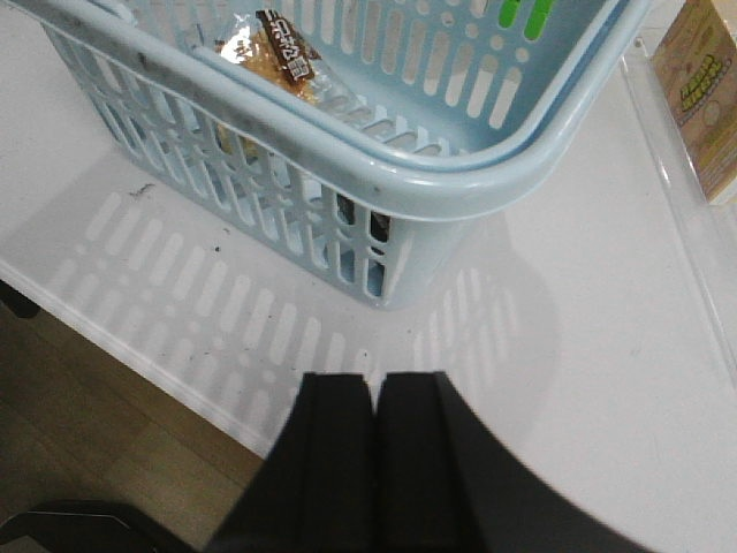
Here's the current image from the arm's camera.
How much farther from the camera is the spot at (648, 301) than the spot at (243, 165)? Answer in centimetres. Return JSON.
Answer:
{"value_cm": 9.3}
